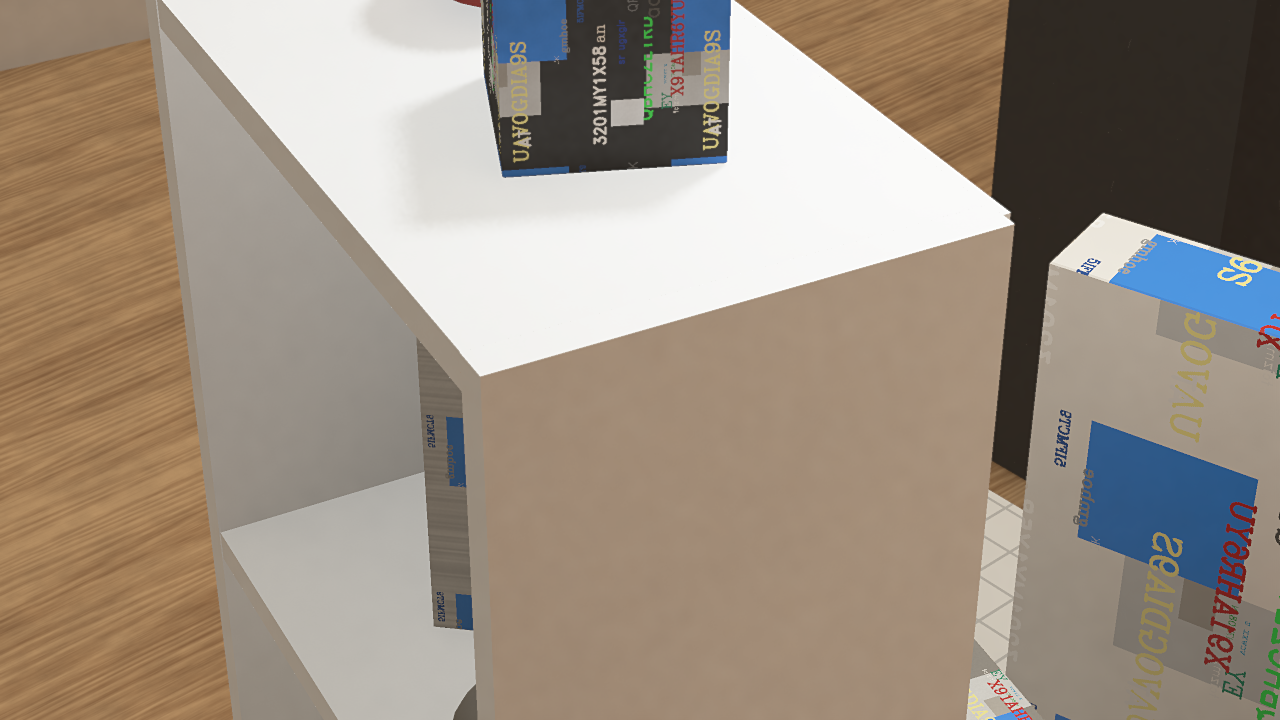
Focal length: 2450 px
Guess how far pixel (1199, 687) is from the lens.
approximately 120.9 cm
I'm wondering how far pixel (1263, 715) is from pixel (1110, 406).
approximately 17.5 cm
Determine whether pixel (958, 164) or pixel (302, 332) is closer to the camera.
pixel (302, 332)
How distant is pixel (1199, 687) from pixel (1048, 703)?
approximately 9.2 cm
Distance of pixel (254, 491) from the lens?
approximately 103.9 cm
